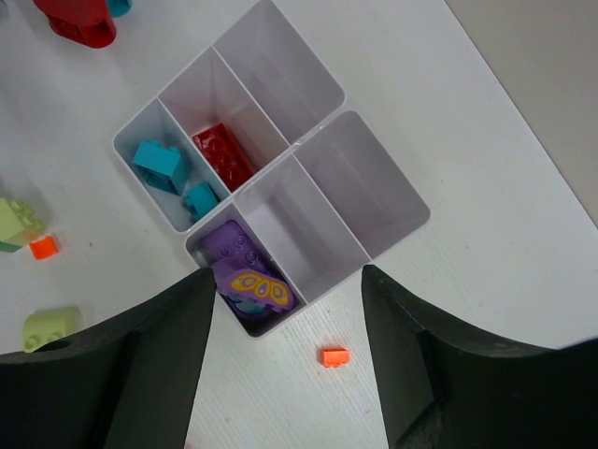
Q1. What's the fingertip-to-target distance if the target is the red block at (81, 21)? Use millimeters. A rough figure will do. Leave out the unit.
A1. 329

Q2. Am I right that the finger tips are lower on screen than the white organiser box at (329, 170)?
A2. yes

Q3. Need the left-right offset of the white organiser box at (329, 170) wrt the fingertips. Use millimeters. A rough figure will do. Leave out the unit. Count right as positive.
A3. 32

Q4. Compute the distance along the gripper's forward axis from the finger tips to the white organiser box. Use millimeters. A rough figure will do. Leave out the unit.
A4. 170

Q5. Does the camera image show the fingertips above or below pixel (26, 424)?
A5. above

